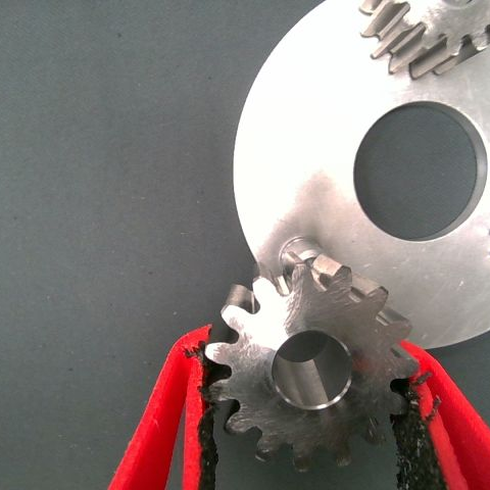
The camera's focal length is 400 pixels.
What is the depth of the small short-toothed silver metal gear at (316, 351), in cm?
8.0
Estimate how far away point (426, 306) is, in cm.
15.7
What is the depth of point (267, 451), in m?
0.080
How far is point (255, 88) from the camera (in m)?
0.141
